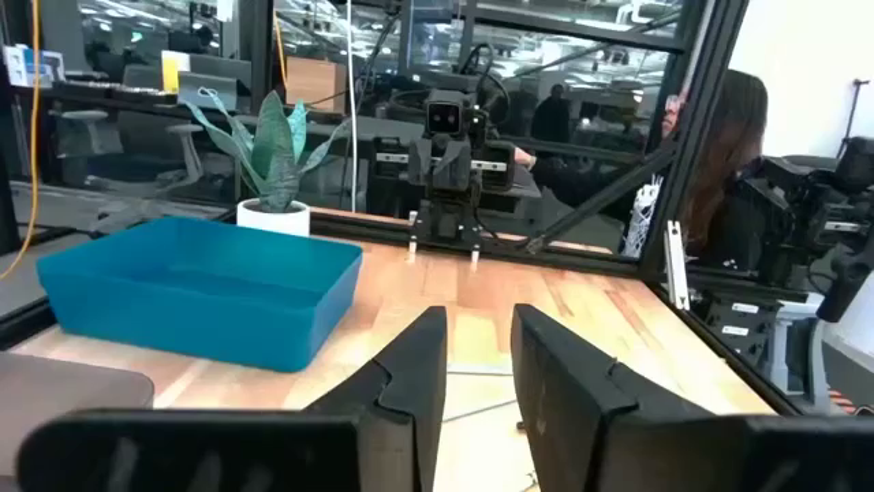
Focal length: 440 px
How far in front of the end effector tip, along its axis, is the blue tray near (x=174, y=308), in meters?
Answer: About 0.241 m.
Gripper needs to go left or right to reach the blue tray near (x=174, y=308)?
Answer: Left.
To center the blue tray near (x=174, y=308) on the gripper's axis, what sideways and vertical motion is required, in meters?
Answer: Left 0.241 m, down 0.120 m.
